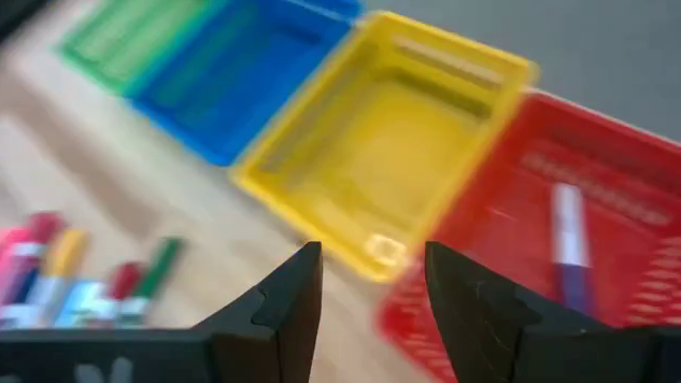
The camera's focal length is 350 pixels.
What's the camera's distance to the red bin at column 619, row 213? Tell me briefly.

Depth: 204 mm.

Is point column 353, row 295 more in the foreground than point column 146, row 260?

yes

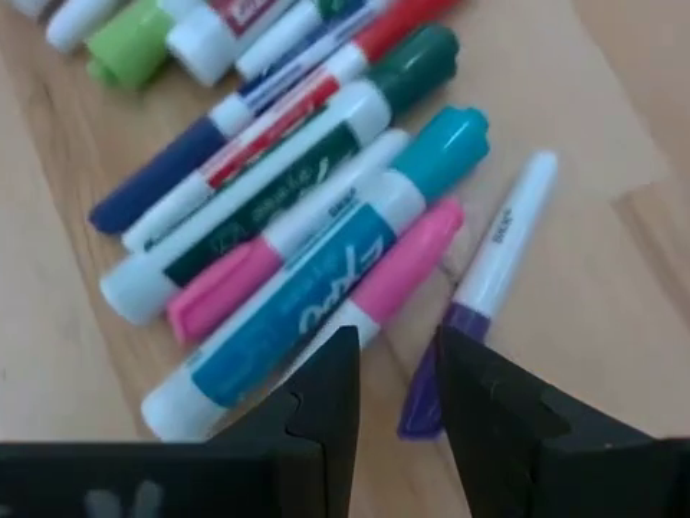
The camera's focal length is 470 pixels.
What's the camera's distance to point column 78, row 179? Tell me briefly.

Depth: 151 mm.

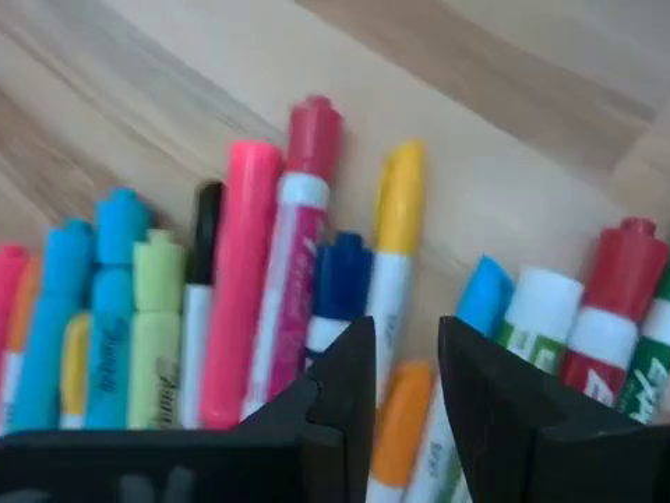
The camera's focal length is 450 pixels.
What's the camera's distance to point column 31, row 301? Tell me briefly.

Depth: 183 mm.

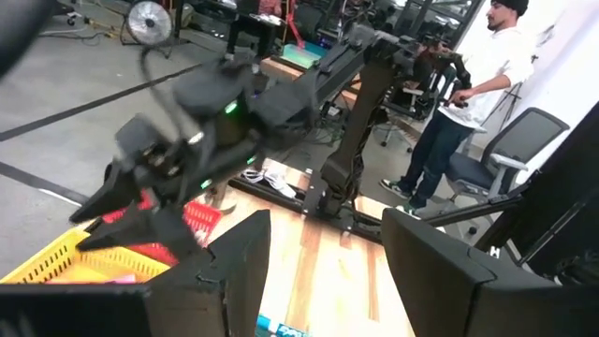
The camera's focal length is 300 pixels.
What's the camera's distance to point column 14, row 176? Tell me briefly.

Depth: 1559 mm.

